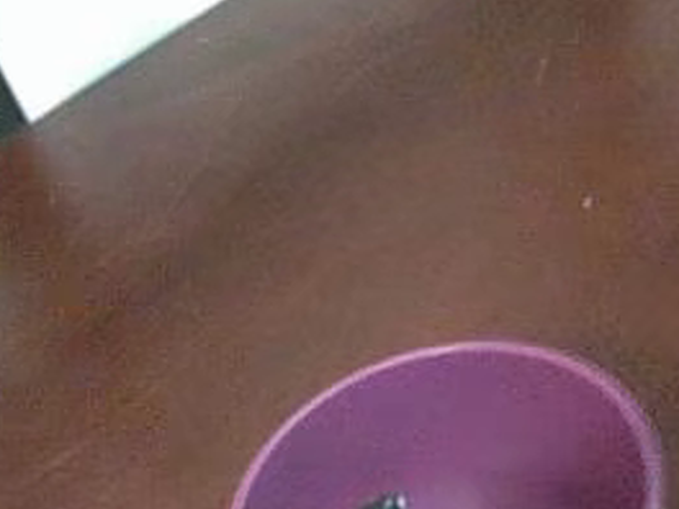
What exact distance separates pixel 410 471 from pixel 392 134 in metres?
0.243

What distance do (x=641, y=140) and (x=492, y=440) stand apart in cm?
20.7

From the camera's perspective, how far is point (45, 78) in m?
0.667

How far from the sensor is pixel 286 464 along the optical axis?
262mm

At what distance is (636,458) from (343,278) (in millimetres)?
194

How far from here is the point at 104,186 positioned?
1.725 ft

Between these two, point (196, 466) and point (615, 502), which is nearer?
point (615, 502)

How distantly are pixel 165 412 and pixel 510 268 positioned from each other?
0.443 feet

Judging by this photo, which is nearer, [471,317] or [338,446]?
[338,446]

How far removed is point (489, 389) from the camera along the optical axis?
26.3cm

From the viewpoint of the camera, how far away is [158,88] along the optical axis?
0.591 metres

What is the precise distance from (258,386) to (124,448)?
0.165ft

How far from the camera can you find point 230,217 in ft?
1.550

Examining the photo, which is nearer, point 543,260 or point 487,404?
point 487,404

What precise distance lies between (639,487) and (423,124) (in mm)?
282

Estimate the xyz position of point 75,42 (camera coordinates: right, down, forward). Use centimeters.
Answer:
(-15.6, -12.6, 67.6)

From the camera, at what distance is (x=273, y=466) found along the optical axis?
25.9 cm

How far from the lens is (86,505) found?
1.149ft

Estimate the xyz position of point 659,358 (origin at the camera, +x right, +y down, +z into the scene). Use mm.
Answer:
(103, 33, 328)

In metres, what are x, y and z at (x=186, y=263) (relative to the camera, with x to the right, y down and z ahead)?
(-0.062, 0.005, 0.452)

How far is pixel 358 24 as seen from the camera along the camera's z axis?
0.588m
